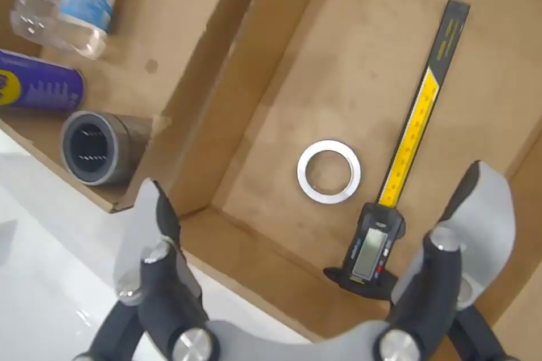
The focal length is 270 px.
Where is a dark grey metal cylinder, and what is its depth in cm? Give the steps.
Pixel: (100, 148)
Endpoints: (60, 144), (142, 155)
Size in the image = √((142 - 60)² + (155 - 144)²) = 83 px
Real size ≈ 5.8 cm
Distance from the camera = focal length · real size / size in the image = 270 · 5.8 / 83 = 18.9 cm
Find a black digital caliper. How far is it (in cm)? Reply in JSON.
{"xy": [418, 118], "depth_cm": 20.2}
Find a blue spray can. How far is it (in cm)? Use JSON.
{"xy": [24, 85], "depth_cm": 20.1}
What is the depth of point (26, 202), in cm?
28.6
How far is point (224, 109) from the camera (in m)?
0.188
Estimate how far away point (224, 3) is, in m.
0.163
